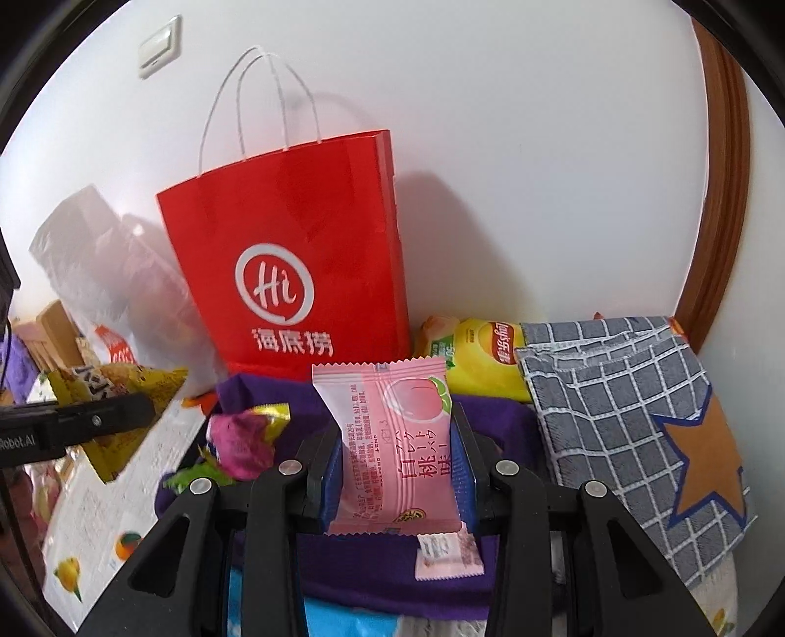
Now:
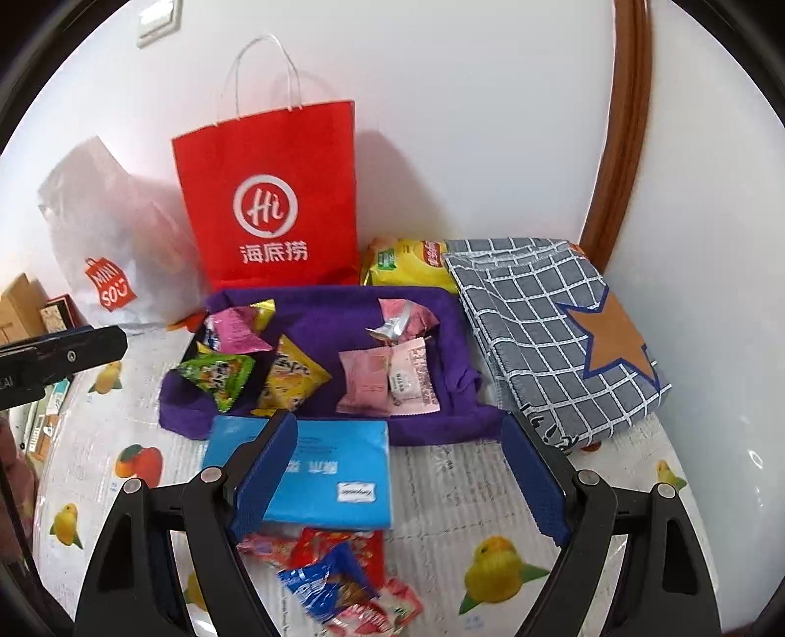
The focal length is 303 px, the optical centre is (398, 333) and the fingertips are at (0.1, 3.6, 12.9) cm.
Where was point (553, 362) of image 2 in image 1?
[638, 512]
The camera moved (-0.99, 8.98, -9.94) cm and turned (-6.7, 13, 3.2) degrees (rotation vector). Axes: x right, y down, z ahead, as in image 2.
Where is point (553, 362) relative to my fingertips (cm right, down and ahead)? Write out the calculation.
Match in image 1: (638, 512)
Lens distortion: too large to triangulate
Depth ≈ 32.7 cm
Right of the camera ≈ 18.5 cm
Down from the camera ≈ 3.5 cm
Offset = (right, down, depth) - fingertips = (18.5, 3.5, 32.7) - (0.1, 3.6, 12.9) = (18.4, -0.1, 19.8) cm
Between the fingers? no
